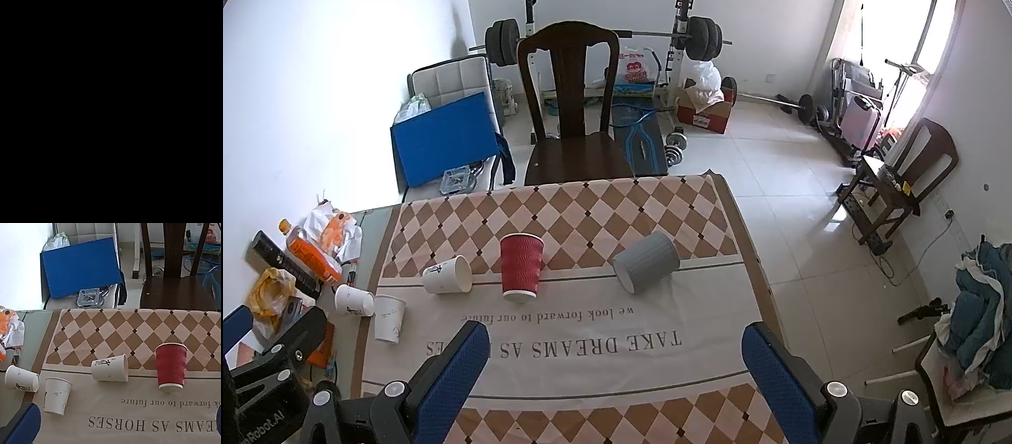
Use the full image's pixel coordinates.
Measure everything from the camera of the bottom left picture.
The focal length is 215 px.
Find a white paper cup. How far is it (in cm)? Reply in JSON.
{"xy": [110, 368], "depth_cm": 54.7}
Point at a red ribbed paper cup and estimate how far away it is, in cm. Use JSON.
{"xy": [172, 367], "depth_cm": 53.0}
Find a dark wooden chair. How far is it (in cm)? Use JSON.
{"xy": [175, 261], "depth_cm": 129.3}
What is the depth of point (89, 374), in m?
0.609
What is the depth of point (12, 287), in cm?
87.8
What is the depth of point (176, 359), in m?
0.536
